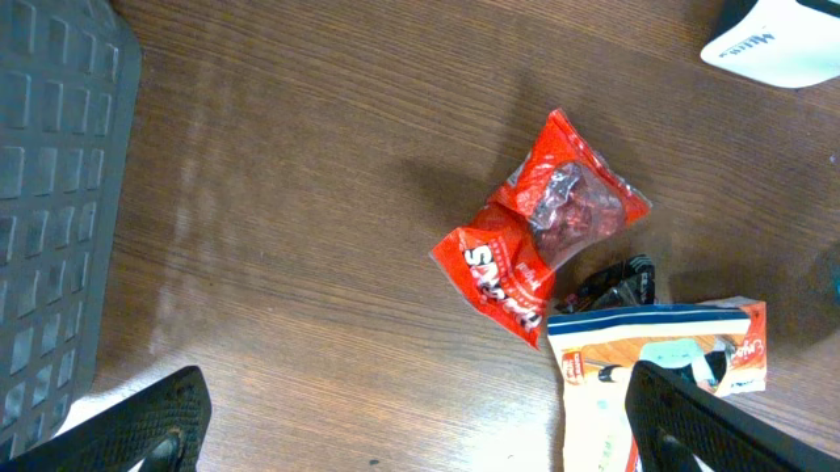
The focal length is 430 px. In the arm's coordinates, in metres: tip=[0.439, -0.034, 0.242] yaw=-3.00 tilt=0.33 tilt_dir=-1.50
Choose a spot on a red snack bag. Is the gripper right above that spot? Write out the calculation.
Red snack bag: pixel (565, 203)
Where the gripper would land: (412, 239)
Gap right in the image: about 0.111 m
Gap up in the image: about 0.032 m
Image right, in the arm's axes = (cos(yaw), sin(yaw)) = (cos(-3.00), sin(-3.00)) = (-0.990, -0.141)
Image up, in the arm's axes = (-sin(yaw), cos(yaw)) = (0.141, -0.990)
Move = gap right * image right + gap up * image up = 0.111 * (-0.990, -0.141) + 0.032 * (0.141, -0.990) = (-0.105, -0.047) m
New position = tip + move = (0.439, -0.034) + (-0.105, -0.047) = (0.334, -0.081) m
Length of the move = sqrt((-0.105)^2 + (-0.047)^2) = 0.115 m
Lined up (within 0.02 m)? 0.115 >= 0.02, so no
